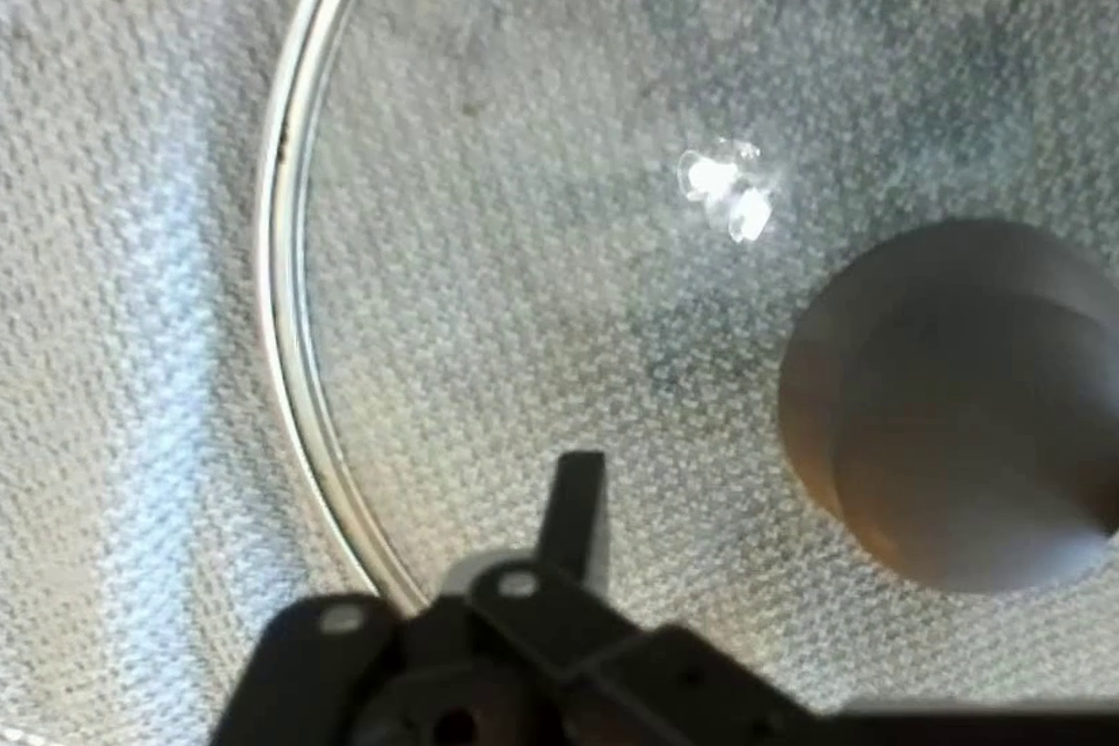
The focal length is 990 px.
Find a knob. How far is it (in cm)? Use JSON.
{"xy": [965, 414], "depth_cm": 14.9}
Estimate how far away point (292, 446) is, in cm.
21.6
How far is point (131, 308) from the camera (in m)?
0.199
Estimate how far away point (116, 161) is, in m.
0.189
